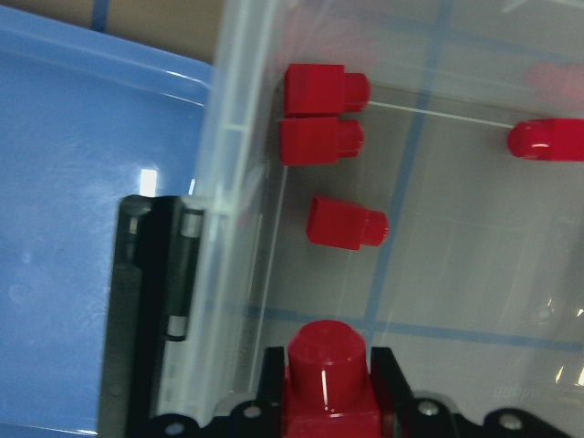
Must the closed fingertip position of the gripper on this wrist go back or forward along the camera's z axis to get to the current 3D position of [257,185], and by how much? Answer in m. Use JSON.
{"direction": "forward", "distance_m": 0.146}

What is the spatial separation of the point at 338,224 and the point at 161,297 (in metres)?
0.150

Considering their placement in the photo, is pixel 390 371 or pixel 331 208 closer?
pixel 390 371

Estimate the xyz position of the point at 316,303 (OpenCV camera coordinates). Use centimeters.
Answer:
(1.8, 6.8, 34.7)

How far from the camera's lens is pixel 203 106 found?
0.987 feet

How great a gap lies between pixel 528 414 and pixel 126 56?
0.918 ft

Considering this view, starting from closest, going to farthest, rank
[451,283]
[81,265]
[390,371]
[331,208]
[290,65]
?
[390,371]
[290,65]
[331,208]
[81,265]
[451,283]

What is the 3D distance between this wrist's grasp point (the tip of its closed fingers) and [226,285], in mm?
51

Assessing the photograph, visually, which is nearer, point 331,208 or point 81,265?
point 331,208

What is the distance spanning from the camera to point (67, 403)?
1.120ft

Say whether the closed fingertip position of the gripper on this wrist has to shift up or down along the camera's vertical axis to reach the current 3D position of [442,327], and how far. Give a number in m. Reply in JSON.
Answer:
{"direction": "down", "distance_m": 0.035}

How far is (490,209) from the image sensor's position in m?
0.347

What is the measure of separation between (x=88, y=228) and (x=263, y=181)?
0.441ft

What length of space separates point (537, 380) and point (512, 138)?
229mm

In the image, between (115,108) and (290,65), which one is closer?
(290,65)

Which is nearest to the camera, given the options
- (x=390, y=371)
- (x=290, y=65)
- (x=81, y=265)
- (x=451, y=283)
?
(x=390, y=371)

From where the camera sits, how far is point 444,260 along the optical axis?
1.155 ft

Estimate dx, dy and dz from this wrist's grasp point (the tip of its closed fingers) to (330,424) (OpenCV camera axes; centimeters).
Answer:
(-0.3, -0.3, -4.7)

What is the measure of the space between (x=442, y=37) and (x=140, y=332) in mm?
284

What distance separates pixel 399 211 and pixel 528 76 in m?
0.142

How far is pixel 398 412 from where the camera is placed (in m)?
0.108

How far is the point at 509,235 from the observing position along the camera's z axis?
0.354 metres

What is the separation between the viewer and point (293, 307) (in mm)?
346

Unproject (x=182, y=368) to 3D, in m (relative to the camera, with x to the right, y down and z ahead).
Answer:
(-0.045, 0.059, 0.168)

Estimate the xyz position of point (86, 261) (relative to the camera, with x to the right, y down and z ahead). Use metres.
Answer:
(-0.157, 0.031, 0.320)

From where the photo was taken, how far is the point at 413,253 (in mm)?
347

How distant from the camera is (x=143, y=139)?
306 millimetres
